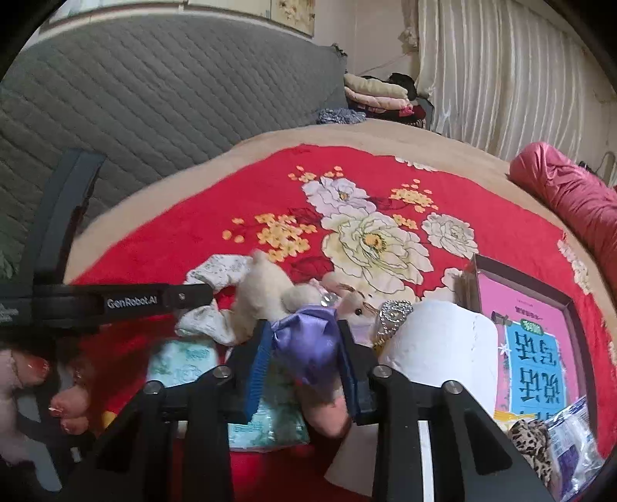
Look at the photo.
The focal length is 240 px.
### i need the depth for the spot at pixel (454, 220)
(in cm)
37.1 cm

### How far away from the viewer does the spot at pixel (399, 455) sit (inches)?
1.6 in

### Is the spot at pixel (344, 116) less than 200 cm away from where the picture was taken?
yes

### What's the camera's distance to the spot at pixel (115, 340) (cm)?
17.2 cm

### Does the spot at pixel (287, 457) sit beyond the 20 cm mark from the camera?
no

